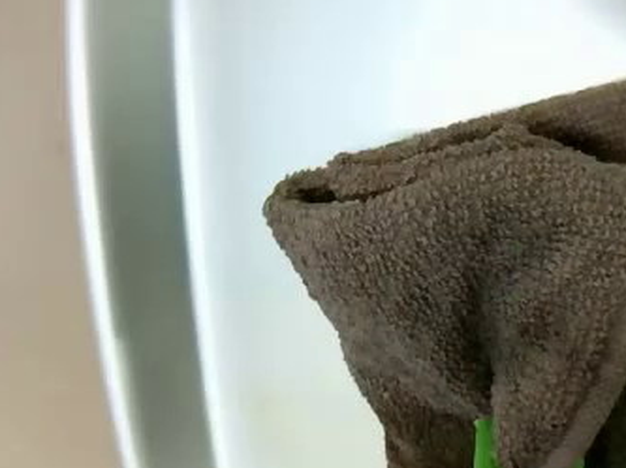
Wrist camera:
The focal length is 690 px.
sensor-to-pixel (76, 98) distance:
6.5 inches
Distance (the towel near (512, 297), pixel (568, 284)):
0.4 inches
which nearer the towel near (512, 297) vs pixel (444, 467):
the towel near (512, 297)
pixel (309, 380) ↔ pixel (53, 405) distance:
4.3 inches
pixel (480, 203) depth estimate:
4.7 inches
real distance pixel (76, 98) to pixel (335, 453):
4.6 inches
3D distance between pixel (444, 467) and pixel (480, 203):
2.4 inches
